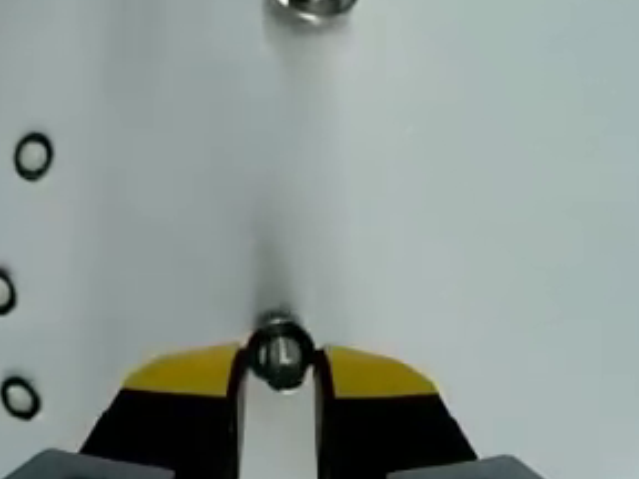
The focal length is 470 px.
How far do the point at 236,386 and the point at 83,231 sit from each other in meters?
0.100

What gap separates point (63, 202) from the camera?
15.4cm

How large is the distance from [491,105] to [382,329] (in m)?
0.097

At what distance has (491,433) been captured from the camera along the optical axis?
0.581ft

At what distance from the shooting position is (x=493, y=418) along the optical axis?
177 millimetres

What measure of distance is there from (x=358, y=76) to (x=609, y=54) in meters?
0.134

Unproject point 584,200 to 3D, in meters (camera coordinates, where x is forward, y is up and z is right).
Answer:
(0.183, 0.011, 0.116)

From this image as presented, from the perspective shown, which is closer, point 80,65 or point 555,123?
point 80,65

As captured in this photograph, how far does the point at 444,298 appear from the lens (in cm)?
17.3

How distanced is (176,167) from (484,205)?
0.117 metres

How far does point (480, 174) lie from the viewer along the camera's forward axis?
0.577 ft

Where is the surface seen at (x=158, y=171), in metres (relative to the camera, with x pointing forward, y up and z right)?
(0.159, 0.023, -0.057)

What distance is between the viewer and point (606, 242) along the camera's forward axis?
0.185m

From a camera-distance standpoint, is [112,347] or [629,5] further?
[629,5]

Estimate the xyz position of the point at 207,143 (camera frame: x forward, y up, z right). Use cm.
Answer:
(16.1, 3.4, -4.0)

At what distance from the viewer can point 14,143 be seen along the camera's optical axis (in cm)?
15.0

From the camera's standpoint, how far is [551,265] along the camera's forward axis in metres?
0.181

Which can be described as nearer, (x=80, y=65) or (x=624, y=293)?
(x=80, y=65)

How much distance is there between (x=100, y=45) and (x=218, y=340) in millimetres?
120

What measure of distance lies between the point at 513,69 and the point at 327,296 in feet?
0.394

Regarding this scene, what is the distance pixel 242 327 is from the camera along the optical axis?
0.535 ft
